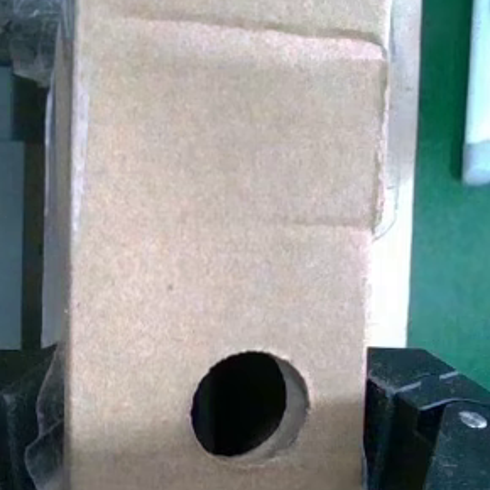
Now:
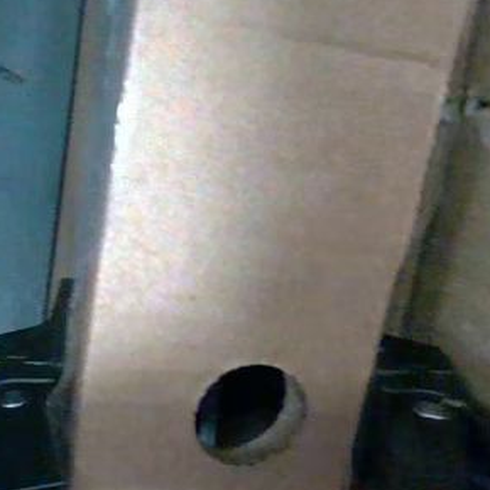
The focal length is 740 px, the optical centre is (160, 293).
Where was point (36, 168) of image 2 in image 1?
[9, 256]
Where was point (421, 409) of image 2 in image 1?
on the gripper
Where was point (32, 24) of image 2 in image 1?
out of view
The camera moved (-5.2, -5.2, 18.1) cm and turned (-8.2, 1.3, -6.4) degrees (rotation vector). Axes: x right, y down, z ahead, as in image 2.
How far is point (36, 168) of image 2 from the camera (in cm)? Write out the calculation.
Match in image 1: (9, 256)
Lens distortion: small
With the camera's turn undone = (9, 256) rotated by (8.2, -1.3, 6.4) degrees = (0, 130)
Shift in y = 130 − 168 = -38 px
Pixels from centre = 130 − 293 = -163 px
Depth = (focal length × move down − pixels from centre × move ahead) ÷ shift = (740 × (-5.2) − (-163) × 18.1) ÷ (-38) = (-3848 − (-2950.3)) ÷ (-38) = -897.7 ÷ (-38) = 23.6 cm
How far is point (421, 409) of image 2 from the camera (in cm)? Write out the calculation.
Match in image 1: it moves with the camera, so can't triangulate
Depth by eye ≈ 11.8 cm
